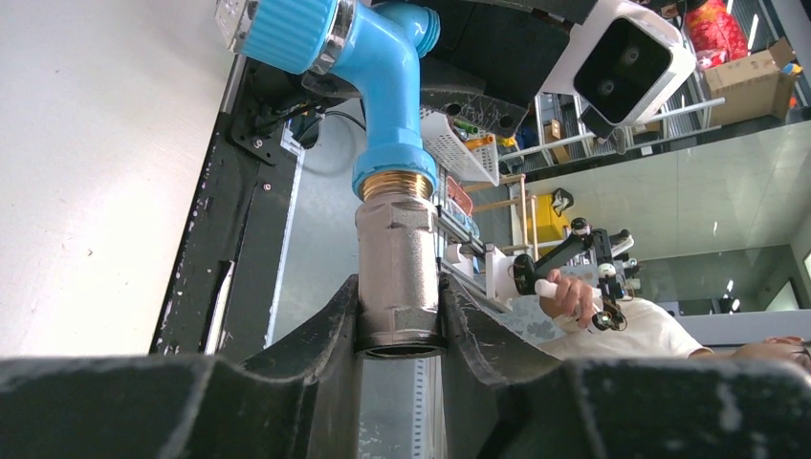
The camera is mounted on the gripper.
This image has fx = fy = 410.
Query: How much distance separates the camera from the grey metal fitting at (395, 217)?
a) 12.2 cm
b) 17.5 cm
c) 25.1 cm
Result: a
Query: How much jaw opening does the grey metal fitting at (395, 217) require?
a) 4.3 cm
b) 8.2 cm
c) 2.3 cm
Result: c
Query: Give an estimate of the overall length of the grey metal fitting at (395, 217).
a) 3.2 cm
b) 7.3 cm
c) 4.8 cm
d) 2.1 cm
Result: c
